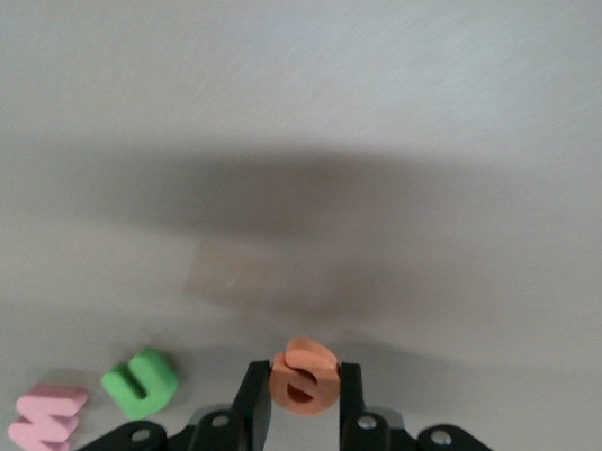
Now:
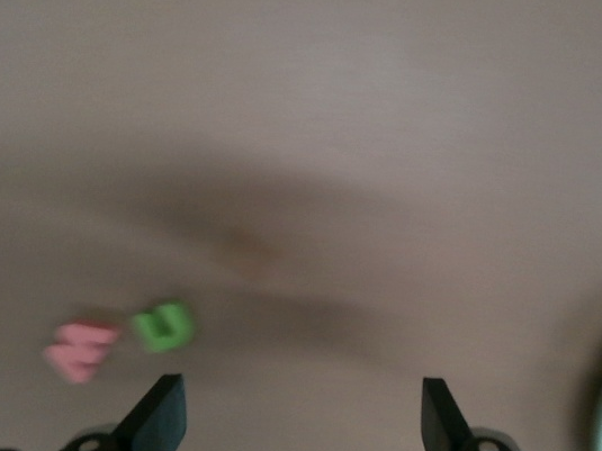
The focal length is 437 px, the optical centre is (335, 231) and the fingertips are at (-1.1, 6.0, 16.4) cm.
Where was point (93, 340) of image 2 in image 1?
[57, 412]
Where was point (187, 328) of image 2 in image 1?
[164, 385]
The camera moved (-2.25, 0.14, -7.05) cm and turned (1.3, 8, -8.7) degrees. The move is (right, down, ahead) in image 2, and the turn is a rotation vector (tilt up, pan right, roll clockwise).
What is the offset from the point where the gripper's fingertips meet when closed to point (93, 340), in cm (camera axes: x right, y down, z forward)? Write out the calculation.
Match in image 1: (57, 412)
Lens distortion: small
Corrected for the turn = (57, 412) rotated by (-1.3, -8, 8.7) degrees = (-70, 390)
Parallax in x = -70 - 93 = -163 px
Pixels from centre = -70 - 335 = -405 px
Depth = (focal length * move right - pixels from centre * move ahead) / parallax = (437 * (-2.25) - (-405) * (-7.05)) / (-163) = (-983.25 - 2855.25) / (-163) = -3838.5 / (-163) = 23.5 cm
Right of the camera: about -13.1 cm
Down from the camera: about 6.0 cm
Offset = (right, down, depth) - fingertips = (-13.1, 6.0, 23.5) - (-1.1, 6.0, 16.4) = (-12.0, 0.0, 7.1) cm
If I closed now, would that point be between the fingertips? no
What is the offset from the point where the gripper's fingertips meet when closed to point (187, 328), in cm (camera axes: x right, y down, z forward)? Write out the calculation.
Match in image 1: (164, 385)
Lens distortion: small
Corrected for the turn = (164, 385) rotated by (-1.3, -8, 8.7) degrees = (63, 373)
Parallax in x = 63 - 187 = -124 px
Pixels from centre = 63 - 335 = -272 px
Depth = (focal length * move right - pixels from centre * move ahead) / parallax = (437 * (-2.25) - (-272) * (-7.05)) / (-124) = (-983.25 - 1917.6) / (-124) = -2900.85 / (-124) = 23.4 cm
Right of the camera = (x - centre x) * depth / focal length = (187 - 335) * 23.4 / 437 = -7.9 cm
Down from the camera = (y - centre y) * depth / focal length = (328 - 231) * 23.4 / 437 = 5.2 cm
Offset = (right, down, depth) - fingertips = (-7.9, 5.2, 23.4) - (-1.1, 6.0, 16.4) = (-6.8, -0.8, 7.0) cm
If I closed now, would that point be between the fingertips? no
